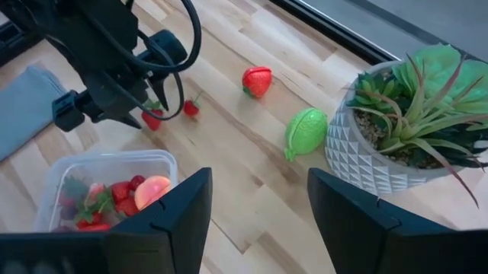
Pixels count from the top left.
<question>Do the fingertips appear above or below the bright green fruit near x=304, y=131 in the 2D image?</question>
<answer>In the 2D image, the fingertips are below the bright green fruit near x=304, y=131.</answer>
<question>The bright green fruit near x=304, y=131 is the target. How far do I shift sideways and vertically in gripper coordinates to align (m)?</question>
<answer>It's 0.075 m to the right and 0.058 m down.</answer>
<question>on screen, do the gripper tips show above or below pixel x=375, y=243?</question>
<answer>The gripper tips appear above pixel x=375, y=243 in the 2D image.</answer>
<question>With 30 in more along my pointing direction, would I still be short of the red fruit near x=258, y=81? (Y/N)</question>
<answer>N.</answer>
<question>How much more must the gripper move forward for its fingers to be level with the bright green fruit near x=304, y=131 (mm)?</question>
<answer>Estimated 228 mm.</answer>
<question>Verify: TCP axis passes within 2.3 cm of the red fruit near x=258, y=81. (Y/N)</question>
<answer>Y.</answer>
